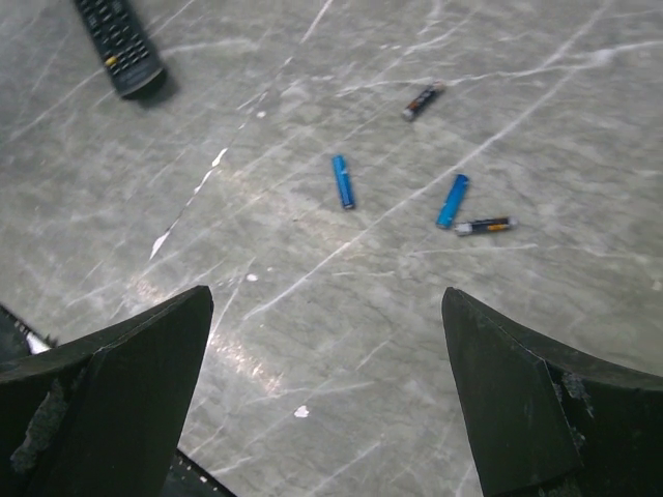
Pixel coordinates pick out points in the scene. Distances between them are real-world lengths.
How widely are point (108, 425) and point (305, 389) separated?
8.73 inches

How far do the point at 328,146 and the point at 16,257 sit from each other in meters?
0.29

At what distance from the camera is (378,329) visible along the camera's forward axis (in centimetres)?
29.9

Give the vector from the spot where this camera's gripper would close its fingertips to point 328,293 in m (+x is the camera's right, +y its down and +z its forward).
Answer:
(-0.002, 0.017, 0.160)

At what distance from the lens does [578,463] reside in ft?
0.21

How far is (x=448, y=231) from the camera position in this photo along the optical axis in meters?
0.31

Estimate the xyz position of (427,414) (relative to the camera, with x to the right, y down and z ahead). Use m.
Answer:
(0.061, 0.117, 0.281)

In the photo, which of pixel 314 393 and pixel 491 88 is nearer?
pixel 314 393

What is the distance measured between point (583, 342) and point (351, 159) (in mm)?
216

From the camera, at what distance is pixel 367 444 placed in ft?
0.92

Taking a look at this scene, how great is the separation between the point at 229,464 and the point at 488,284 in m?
0.23

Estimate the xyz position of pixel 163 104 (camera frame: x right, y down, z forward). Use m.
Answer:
(-0.160, -0.130, 0.369)

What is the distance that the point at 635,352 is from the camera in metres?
0.27

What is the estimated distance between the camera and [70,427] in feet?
0.24

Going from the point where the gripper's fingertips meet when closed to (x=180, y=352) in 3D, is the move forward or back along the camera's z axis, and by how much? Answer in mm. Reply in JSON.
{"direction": "back", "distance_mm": 27}

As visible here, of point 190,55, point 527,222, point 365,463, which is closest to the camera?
point 365,463

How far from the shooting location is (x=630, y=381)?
0.212 feet

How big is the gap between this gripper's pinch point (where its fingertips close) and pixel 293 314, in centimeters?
16.6

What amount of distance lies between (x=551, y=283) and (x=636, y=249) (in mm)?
65

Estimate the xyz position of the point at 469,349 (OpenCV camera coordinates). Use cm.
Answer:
(3.7, 3.0, 11.7)

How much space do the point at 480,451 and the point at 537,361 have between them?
44 mm

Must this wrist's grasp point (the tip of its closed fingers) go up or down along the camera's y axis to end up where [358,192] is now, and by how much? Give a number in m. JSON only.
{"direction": "up", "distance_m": 0.062}

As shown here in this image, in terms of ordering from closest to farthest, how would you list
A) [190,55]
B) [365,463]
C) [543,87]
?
1. [365,463]
2. [543,87]
3. [190,55]

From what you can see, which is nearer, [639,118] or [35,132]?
[639,118]

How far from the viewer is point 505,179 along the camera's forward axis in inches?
12.28

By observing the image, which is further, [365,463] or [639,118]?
[639,118]

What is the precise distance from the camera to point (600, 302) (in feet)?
0.93
